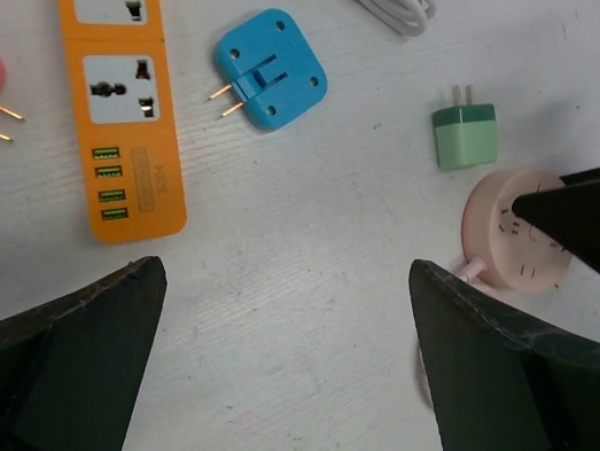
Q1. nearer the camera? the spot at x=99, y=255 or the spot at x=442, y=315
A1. spot at x=442, y=315

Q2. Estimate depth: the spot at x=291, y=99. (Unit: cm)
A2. 28.2

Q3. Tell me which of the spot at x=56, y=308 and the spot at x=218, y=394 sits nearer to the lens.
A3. spot at x=56, y=308

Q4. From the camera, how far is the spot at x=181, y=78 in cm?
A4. 27.0

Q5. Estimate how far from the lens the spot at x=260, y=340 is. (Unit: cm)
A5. 29.8

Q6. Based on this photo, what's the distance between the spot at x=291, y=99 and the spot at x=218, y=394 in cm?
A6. 19.3

